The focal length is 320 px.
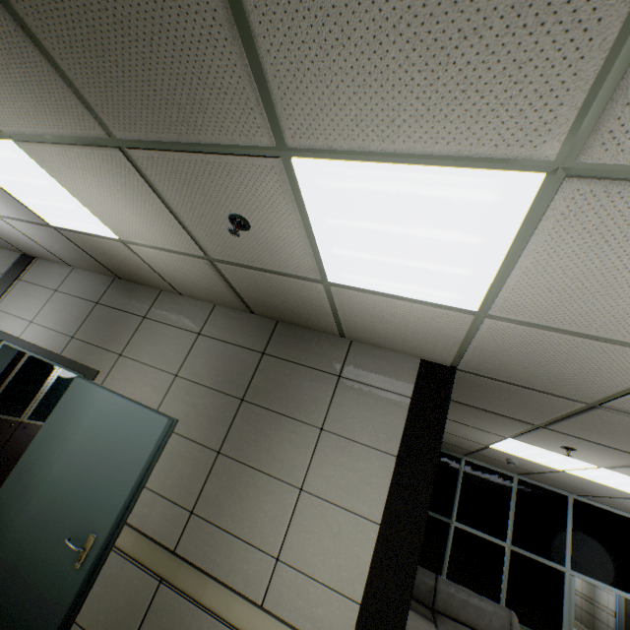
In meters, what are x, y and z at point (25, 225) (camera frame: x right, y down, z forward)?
(-3.24, -0.99, 3.52)

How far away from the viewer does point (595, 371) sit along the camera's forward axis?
1.97 m

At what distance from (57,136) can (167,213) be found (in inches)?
26.9

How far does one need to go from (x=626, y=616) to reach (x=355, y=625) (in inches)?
670

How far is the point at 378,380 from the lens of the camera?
2809 millimetres

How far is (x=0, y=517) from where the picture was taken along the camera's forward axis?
2.82 m

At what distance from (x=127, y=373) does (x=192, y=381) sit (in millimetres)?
809

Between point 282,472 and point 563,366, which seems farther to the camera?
point 282,472

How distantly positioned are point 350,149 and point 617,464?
4471mm

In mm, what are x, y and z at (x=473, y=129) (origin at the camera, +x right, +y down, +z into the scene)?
(500, -584, 991)

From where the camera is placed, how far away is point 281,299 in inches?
108

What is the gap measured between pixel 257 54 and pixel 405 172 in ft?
2.11

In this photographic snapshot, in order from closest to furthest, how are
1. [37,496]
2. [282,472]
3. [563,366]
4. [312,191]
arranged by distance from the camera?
[312,191] → [563,366] → [282,472] → [37,496]

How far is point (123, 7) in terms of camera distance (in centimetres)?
105

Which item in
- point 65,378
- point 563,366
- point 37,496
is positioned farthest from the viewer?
point 65,378

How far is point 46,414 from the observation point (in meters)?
4.87

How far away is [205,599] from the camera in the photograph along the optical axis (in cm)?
229

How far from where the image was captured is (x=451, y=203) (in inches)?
49.6

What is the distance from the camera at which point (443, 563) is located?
5.96 metres

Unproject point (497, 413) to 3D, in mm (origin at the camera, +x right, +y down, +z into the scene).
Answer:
(1976, 1070, 3408)

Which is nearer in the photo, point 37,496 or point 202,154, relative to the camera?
point 202,154

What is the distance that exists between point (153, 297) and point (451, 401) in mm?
3724

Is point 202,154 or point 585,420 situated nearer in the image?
point 202,154
